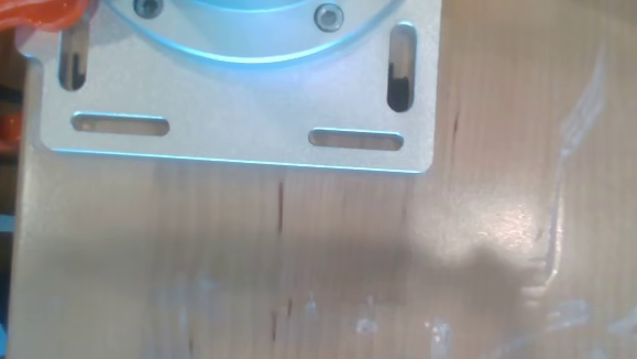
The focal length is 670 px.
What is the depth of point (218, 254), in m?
0.22
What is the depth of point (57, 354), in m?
0.22
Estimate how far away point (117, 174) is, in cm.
21.7
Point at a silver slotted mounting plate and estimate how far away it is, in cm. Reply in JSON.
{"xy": [237, 105], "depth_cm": 21.5}
